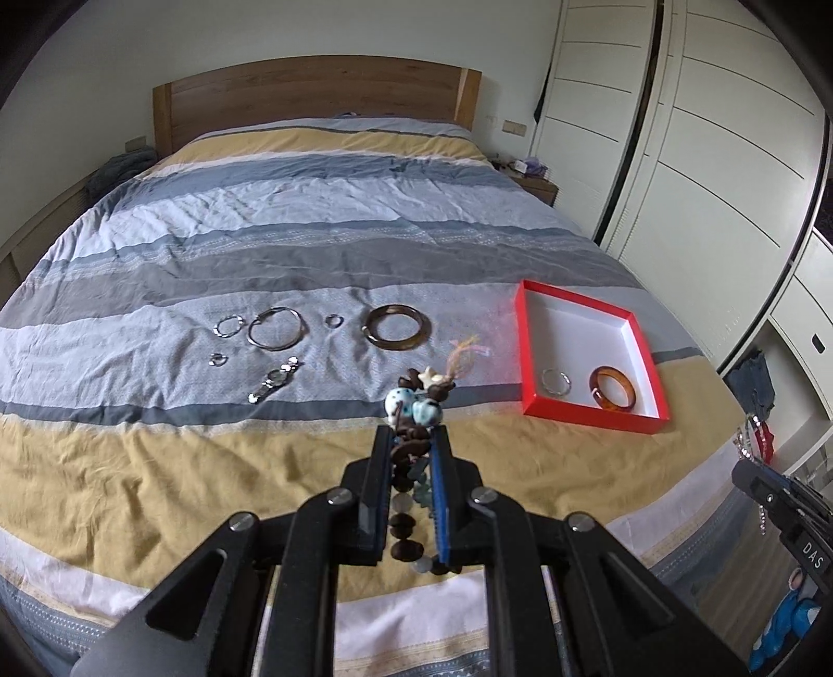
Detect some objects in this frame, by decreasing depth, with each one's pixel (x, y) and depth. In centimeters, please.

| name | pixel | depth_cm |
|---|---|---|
| wooden nightstand | [545, 190] | 160.3 |
| red box | [573, 334] | 42.9 |
| dark brown bangle | [368, 328] | 38.7 |
| dark brown bangle | [602, 401] | 34.3 |

